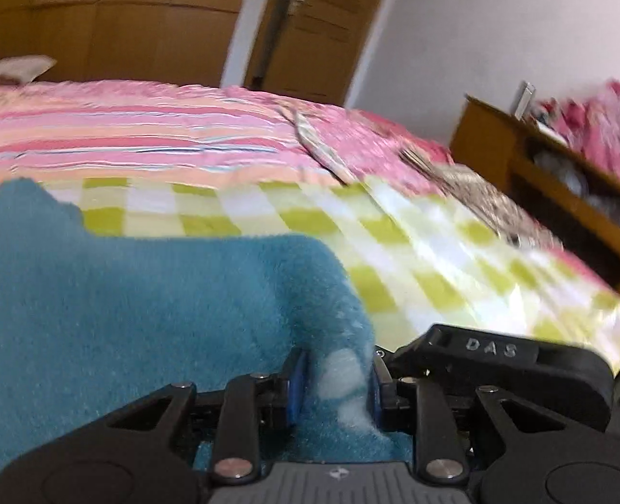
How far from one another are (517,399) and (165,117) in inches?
27.57

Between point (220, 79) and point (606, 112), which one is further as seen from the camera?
point (220, 79)

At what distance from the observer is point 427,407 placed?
8.0cm

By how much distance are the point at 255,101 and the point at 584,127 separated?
4.389ft

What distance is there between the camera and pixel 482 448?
0.072 metres

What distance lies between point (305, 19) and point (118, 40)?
130.1 centimetres

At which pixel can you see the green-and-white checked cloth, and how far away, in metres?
[431, 252], 0.416 metres

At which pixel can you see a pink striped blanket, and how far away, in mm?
(118, 132), 510 mm

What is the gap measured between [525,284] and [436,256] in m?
0.143

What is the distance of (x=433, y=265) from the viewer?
1.306ft

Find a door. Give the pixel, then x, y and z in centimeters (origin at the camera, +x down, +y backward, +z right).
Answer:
[316,21], at (-168.1, -222.2, 1.2)

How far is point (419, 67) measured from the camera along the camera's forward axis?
220.2cm

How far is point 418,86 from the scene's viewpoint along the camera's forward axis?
87.43 inches

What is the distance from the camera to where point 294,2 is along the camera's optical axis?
6.675 ft

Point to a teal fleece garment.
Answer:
(109, 324)

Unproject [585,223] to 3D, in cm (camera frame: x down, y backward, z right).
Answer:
(-11.0, -90.6, 88.2)

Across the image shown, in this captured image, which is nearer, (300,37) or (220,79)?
(220,79)

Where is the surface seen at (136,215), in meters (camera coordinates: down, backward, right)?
(-0.037, -0.312, -0.165)

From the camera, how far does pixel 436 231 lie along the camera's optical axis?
448 millimetres

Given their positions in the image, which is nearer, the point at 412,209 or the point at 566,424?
the point at 566,424

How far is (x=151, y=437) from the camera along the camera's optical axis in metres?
0.064
